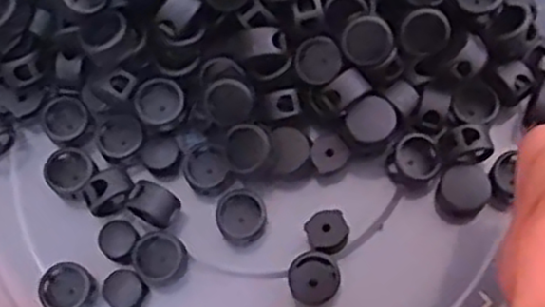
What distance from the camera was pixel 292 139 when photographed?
247mm

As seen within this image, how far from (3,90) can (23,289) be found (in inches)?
2.84

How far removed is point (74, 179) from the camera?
0.26 meters

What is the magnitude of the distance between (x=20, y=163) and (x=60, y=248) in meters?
0.04

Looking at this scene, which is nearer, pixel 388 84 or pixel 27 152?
pixel 388 84

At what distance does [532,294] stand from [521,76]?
107 millimetres

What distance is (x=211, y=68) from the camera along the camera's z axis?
0.25 meters

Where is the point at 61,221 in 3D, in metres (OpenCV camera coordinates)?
(-0.077, 0.025, 0.265)

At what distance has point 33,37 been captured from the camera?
25.6cm

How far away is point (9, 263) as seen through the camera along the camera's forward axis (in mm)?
251

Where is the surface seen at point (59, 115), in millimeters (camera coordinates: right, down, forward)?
(-78, -14, 264)

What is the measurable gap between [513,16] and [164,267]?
148 millimetres

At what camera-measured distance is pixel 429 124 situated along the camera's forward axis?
0.816 ft

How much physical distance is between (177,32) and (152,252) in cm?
7.5

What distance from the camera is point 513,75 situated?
24.7cm

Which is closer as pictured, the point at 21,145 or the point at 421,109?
the point at 421,109

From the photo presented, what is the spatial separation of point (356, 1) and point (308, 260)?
0.09 meters

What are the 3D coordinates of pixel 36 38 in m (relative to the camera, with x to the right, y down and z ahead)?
(-0.084, -0.041, 0.256)

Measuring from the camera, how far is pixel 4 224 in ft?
0.85

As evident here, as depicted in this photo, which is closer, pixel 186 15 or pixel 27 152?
pixel 186 15

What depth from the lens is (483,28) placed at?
0.819ft
